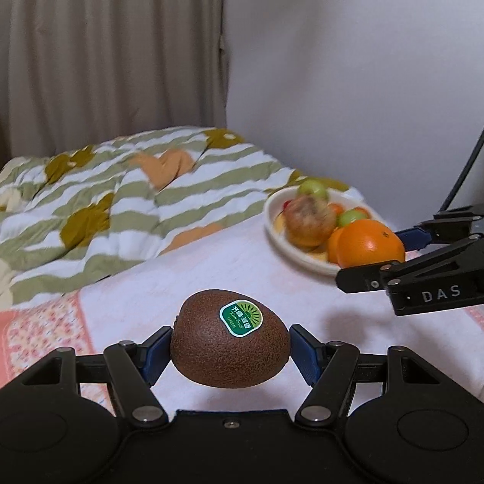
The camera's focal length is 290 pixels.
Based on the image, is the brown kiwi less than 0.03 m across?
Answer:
no
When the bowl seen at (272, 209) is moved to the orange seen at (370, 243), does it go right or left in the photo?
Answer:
right
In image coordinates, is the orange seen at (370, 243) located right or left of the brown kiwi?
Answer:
right
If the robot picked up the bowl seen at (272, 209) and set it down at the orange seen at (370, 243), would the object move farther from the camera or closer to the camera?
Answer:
closer
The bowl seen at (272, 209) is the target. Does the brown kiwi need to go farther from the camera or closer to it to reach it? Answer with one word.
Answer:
farther
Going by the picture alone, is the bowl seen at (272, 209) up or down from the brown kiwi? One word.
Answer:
up
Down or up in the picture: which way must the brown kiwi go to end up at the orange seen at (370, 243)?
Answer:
up
